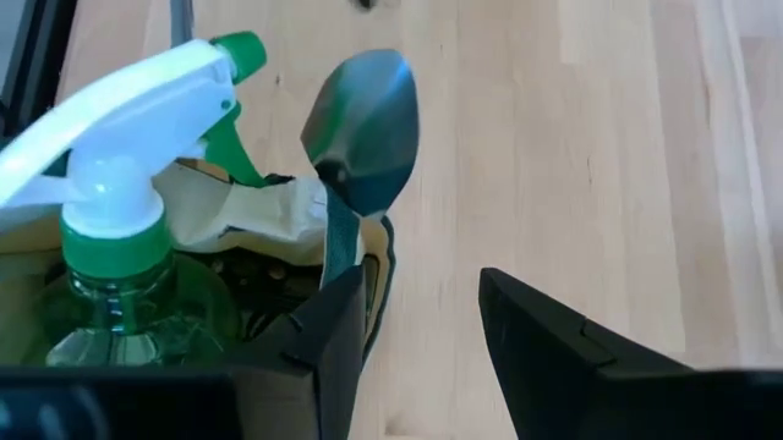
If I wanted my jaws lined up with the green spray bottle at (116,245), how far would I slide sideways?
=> That's 9.5 centimeters to the left.
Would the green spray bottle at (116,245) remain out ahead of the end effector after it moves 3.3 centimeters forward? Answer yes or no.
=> no
